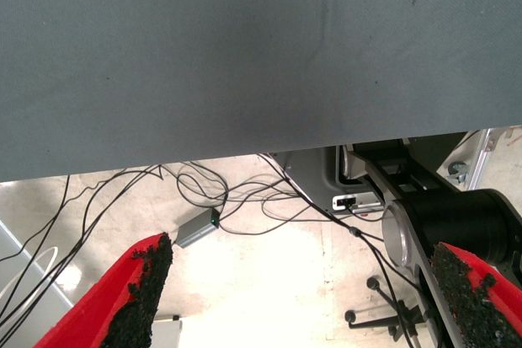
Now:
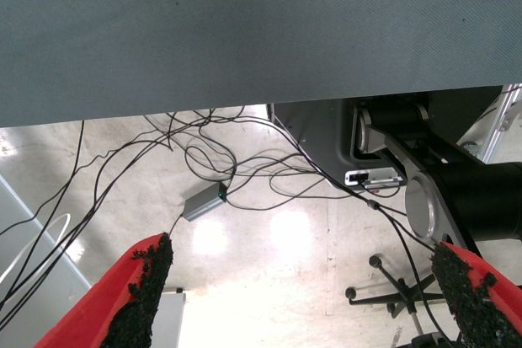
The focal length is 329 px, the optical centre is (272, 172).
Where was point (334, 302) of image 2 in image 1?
[334, 326]
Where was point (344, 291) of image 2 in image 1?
[344, 314]
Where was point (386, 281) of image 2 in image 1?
[385, 304]
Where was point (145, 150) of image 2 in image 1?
[136, 179]
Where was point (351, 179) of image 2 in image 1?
[338, 203]
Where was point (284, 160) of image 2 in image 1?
[275, 185]
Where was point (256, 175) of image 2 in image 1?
[248, 200]
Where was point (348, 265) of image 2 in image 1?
[345, 288]
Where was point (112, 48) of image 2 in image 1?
[51, 118]
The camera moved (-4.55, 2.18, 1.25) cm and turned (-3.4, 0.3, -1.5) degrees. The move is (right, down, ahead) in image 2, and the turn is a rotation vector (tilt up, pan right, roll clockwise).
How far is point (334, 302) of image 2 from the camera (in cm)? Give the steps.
Same point in image 1: (334, 326)
Lens distortion: small
Corrected for the turn = (334, 326) rotated by (3.4, -0.3, 1.5) degrees = (327, 304)
Shift in x = 327 - 334 = -7 px, too small to triangulate
Estimated depth ≈ 217.1 cm
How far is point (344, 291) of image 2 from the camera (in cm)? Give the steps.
Same point in image 1: (344, 314)
Lens distortion: small
Corrected for the turn = (344, 314) rotated by (3.4, -0.3, 1.5) degrees = (337, 293)
Shift in x = 337 - 344 = -7 px, too small to triangulate
Estimated depth ≈ 208.6 cm
